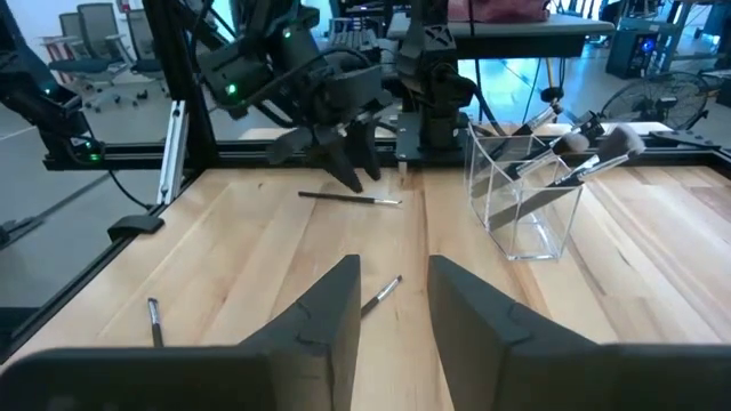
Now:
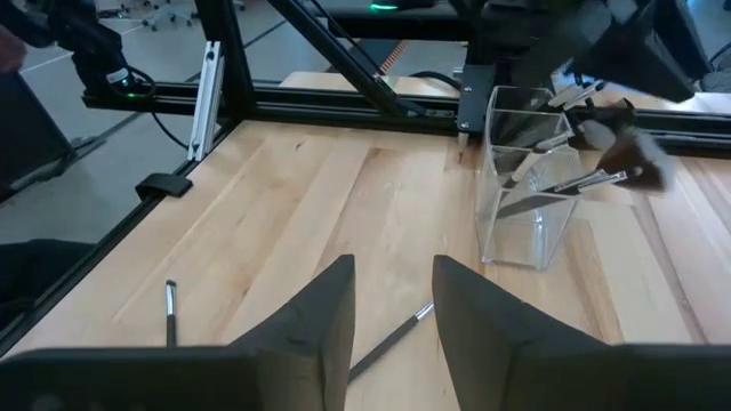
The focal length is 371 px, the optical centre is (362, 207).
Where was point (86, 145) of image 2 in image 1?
[21, 227]
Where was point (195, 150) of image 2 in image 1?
[164, 194]
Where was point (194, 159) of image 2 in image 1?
[163, 203]
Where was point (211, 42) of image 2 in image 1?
[177, 102]
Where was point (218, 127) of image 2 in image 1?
[183, 176]
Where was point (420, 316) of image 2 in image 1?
[380, 297]
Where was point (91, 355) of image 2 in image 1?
on the gripper
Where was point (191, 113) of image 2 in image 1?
[156, 166]
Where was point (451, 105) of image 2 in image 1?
[390, 143]
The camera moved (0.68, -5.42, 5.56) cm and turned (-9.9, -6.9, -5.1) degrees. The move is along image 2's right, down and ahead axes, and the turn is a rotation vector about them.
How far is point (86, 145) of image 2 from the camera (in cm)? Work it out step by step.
Match in image 1: (21, 227)
Lens distortion: small
Corrected for the turn = (21, 227) rotated by (9.9, 6.9, 5.1) degrees = (94, 138)
Shift in x = 94 - 86 = 8 px, too small to triangulate
Depth ≈ 209.5 cm
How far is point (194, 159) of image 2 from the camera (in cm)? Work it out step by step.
Match in image 1: (163, 203)
Lens distortion: small
Corrected for the turn = (163, 203) rotated by (9.9, 6.9, 5.1) degrees = (218, 125)
Shift in y = 125 - 159 = -34 px
Pixels from centre = 125 - 207 = -82 px
Depth = (focal length × move down - pixels from centre × move ahead) / shift = (371 × (-5.42) - (-82) × 5.56) / (-34) = (-2010.82 - (-455.92)) / (-34) = -1554.9 / (-34) = 45.7 cm
